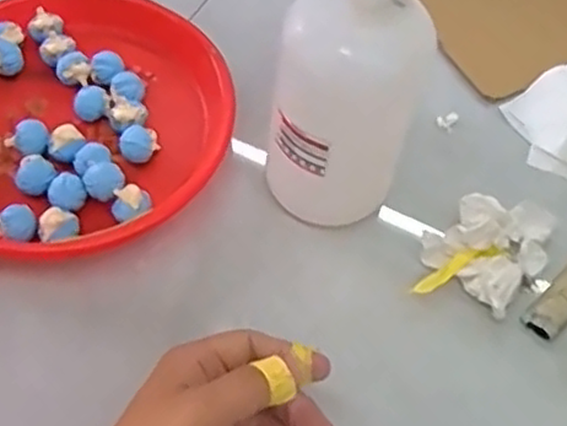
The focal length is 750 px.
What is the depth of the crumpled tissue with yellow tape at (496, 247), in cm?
51.8
